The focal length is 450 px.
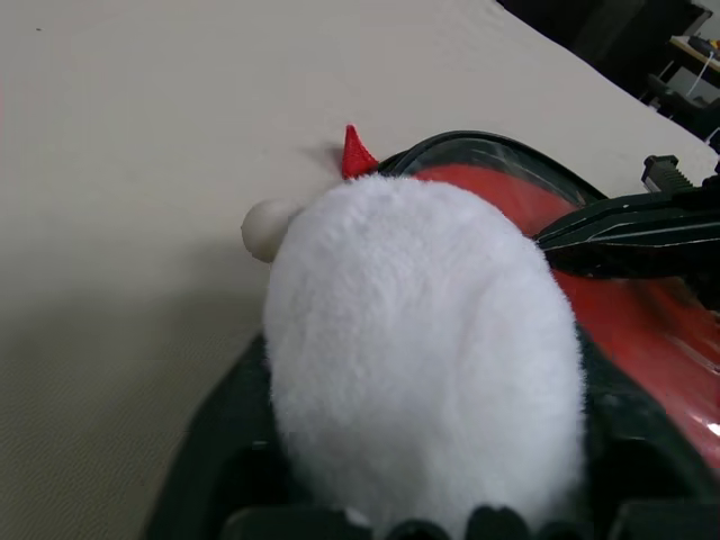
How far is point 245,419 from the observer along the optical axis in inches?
2.39

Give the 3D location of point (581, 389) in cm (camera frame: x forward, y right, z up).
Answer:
(6.3, 3.2, -1.7)

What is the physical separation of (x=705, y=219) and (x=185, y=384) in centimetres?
17.2

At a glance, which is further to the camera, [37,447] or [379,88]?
[379,88]

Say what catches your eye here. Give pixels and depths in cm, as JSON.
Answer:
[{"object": "white fluffy cover", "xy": [421, 360], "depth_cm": 5.7}]

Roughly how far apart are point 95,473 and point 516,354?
3.42 inches

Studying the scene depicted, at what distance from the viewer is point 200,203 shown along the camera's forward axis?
0.477 ft

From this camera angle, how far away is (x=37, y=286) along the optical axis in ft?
0.353

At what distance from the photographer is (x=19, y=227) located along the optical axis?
0.115 metres

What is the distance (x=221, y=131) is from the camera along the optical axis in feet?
0.564

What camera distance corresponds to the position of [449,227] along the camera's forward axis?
2.59 inches

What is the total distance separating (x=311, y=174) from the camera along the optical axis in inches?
6.96

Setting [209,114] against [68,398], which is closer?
[68,398]

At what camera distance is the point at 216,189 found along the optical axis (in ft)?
0.499

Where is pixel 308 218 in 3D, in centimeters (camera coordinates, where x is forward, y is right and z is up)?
(7.0, -0.8, 0.8)

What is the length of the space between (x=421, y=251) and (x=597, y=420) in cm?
3.4

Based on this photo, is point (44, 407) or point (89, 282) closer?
point (44, 407)

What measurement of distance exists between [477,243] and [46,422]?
0.309 feet
